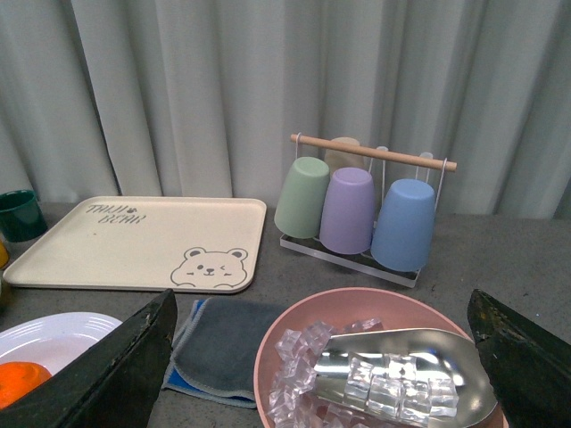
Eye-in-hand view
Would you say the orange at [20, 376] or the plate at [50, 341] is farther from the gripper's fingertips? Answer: the plate
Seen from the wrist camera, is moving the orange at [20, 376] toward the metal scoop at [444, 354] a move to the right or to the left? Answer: right
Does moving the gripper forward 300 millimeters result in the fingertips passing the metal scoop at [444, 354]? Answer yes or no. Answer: yes
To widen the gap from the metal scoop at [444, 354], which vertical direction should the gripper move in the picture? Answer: up
